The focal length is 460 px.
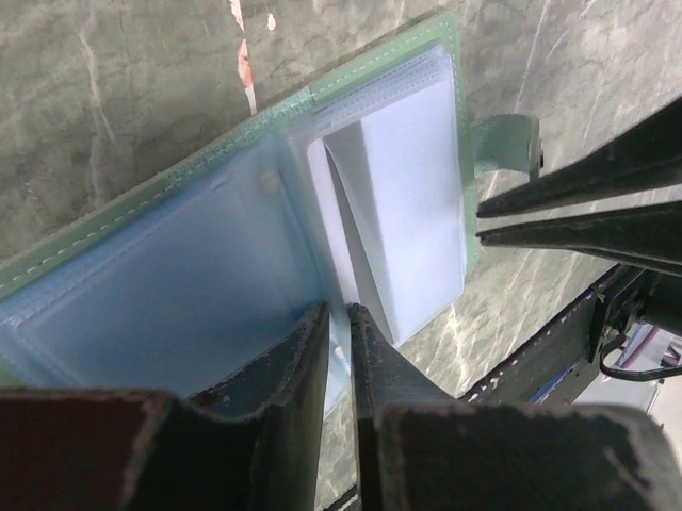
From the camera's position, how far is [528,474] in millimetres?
30

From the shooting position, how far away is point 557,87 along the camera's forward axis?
7.99 inches

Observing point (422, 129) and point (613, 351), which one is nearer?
point (422, 129)

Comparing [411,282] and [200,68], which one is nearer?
[200,68]

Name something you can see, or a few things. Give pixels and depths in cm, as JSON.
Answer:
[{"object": "pale card", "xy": [412, 201], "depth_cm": 14.7}]

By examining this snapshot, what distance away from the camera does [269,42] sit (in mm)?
111

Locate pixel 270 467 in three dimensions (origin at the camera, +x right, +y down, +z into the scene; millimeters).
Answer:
(-9, 26, 56)

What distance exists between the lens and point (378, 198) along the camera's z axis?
13.7 cm

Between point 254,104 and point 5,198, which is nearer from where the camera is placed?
point 5,198

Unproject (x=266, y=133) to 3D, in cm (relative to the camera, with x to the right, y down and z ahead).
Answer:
(-1.8, -3.0, 11.4)

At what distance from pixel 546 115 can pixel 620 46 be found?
0.229 feet

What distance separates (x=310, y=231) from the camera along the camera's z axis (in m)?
0.129

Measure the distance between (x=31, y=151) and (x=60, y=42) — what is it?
0.021 metres

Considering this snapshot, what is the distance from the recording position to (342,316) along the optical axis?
0.483 feet

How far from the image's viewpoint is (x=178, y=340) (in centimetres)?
11.5

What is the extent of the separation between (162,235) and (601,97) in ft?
0.764

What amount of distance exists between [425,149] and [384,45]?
33 millimetres

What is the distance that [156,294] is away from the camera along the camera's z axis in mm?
108
